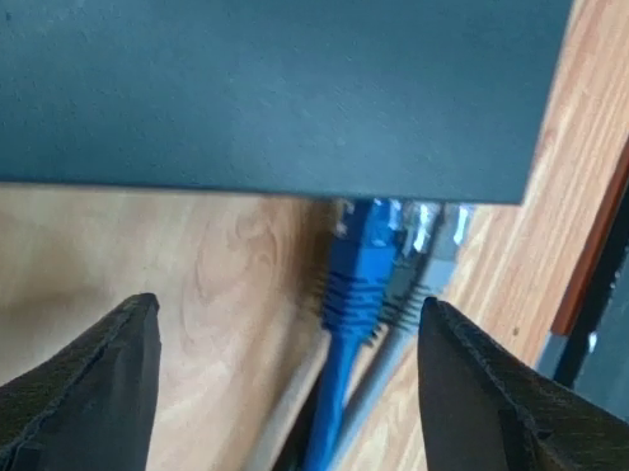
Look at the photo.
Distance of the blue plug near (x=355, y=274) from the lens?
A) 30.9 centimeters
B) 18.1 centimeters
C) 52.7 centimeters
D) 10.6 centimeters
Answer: B
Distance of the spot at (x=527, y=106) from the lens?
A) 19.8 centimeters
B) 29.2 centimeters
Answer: A
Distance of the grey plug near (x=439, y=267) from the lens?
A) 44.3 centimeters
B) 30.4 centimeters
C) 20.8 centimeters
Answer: C
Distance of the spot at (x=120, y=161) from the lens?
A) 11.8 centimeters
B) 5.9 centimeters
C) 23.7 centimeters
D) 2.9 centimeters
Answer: A
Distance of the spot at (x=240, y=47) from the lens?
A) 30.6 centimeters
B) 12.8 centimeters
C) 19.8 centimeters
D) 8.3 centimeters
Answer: B
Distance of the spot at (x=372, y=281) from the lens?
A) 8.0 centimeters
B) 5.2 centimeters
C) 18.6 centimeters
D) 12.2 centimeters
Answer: C
